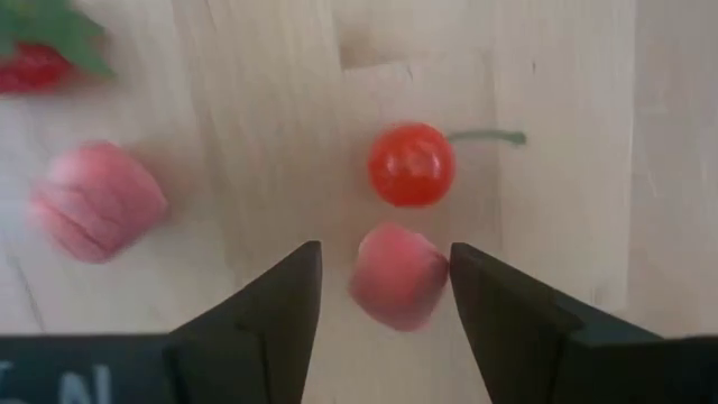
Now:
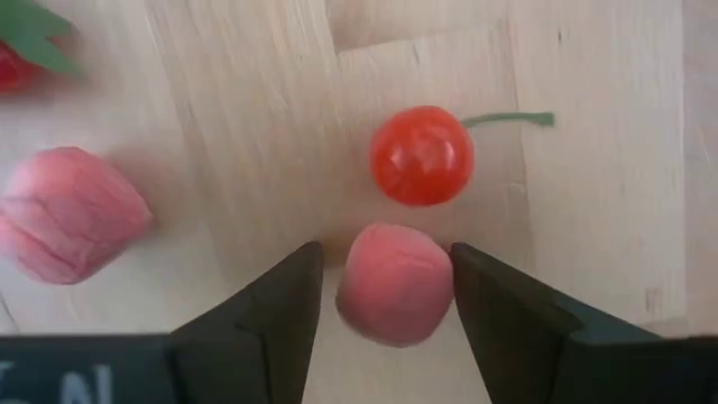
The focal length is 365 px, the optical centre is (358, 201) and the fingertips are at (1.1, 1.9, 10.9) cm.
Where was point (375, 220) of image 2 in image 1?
[371, 218]
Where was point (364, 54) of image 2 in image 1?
[365, 73]
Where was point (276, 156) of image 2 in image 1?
[283, 158]
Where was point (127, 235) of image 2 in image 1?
[148, 221]
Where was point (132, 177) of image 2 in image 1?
[152, 169]
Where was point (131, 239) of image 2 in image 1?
[151, 224]
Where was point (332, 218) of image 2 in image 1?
[331, 214]
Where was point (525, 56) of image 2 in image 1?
[504, 82]
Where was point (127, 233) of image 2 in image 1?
[148, 220]
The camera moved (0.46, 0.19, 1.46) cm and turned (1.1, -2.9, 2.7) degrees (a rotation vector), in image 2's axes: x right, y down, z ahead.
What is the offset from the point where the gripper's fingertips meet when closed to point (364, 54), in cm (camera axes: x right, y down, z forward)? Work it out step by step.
In image 1: (365, 73)
Lens distortion: small
Corrected for the turn = (365, 73) rotated by (-1.1, 2.9, -2.7) degrees = (378, 80)
Parallax in y = 80 − 54 = 26 px
Pixels from centre = 80 − 201 = -121 px
Depth = (focal length × move down − pixels from centre × move ahead) / parallax = (365 × 0.19 − (-121) × 1.46) / 26 = (69.35 − (-176.66)) / 26 = 246.01 / 26 = 9.5 cm
Right of the camera = (x − centre x) × depth / focal length = (364 − 358) × 9.5 / 365 = 0.2 cm
Down from the camera = (y − centre y) × depth / focal length = (54 − 201) × 9.5 / 365 = -3.8 cm
From the fingertips = (right, down, depth) − fingertips = (0.2, -3.8, 9.5) − (1.1, 1.9, 10.9) = (-0.9, -5.7, -1.4) cm
Between the fingers? no
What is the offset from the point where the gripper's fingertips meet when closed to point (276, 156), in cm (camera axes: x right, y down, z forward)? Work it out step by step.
In image 1: (283, 158)
Lens distortion: small
Corrected for the turn = (283, 158) rotated by (-1.1, 2.9, -2.7) degrees = (300, 169)
Parallax in x = 300 − 276 = 24 px
Pixels from centre = 300 − 358 = -58 px
Depth = (focal length × move right − pixels from centre × move ahead) / parallax = (365 × 0.46 − (-58) × 1.46) / 24 = (167.9 − (-84.68)) / 24 = 252.58 / 24 = 10.5 cm
Right of the camera = (x − centre x) × depth / focal length = (276 − 358) × 10.5 / 365 = -2.4 cm
Down from the camera = (y − centre y) × depth / focal length = (156 − 201) × 10.5 / 365 = -1.3 cm
From the fingertips = (right, down, depth) − fingertips = (-2.4, -1.3, 10.5) − (1.1, 1.9, 10.9) = (-3.5, -3.2, -0.4) cm
Between the fingers? no
